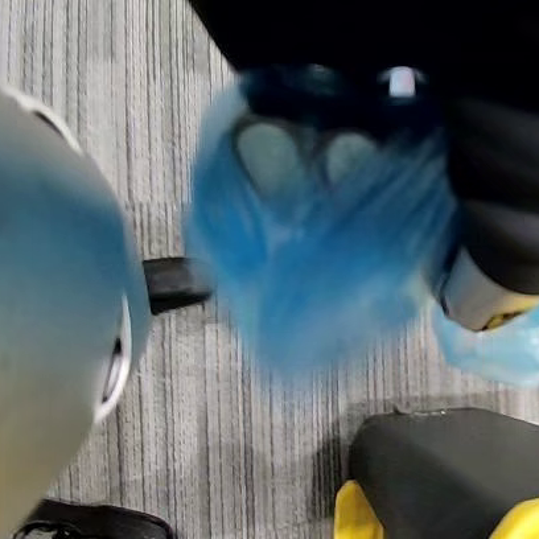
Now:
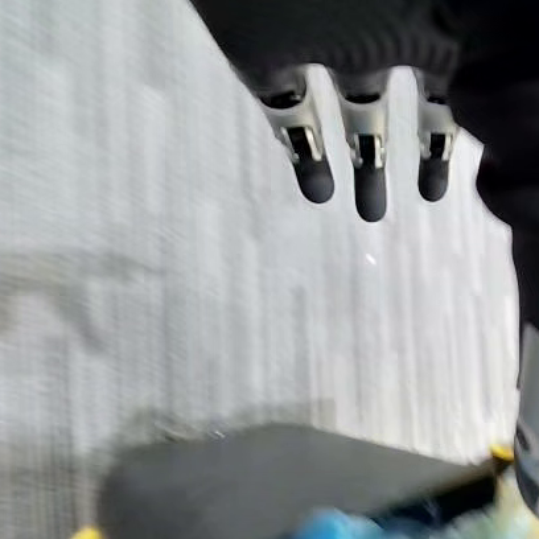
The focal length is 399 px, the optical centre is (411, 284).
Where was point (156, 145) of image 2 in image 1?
hidden
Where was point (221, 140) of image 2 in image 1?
hidden
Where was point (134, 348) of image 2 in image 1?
[373, 346]
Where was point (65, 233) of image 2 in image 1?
hidden
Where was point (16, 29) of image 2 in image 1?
hidden
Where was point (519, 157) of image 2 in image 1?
on the gripper
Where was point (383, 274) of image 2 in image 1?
out of view
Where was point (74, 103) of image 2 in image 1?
hidden
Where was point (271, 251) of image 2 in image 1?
hidden
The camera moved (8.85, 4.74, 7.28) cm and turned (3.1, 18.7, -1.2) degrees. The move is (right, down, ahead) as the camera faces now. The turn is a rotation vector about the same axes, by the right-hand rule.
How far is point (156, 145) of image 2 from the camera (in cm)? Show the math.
Same point in image 1: hidden, so can't triangulate
Depth by eye ≈ 54.4 cm
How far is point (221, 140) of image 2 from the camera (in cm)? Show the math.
Same point in image 1: hidden, so can't triangulate
Depth by eye ≈ 60.5 cm
